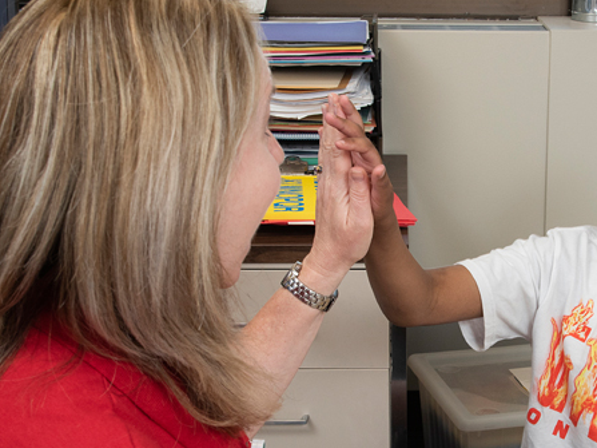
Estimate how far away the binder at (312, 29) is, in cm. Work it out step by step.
Endpoints: (259, 31), (369, 31)
Real size ~ 23.6 cm
Size in pixels = 369 - 259 = 110 px
Focal length ~ 830 px
Depth = focal length * real size / size in pixels = 830 * 23.6 / 110 = 178.1 cm
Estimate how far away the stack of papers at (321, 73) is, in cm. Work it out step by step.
Endpoints: (310, 17), (310, 160)
Real size ~ 30.7 cm
Size in pixels = 160 - 17 = 143 px
Depth = focal length * real size / size in pixels = 830 * 30.7 / 143 = 178.2 cm
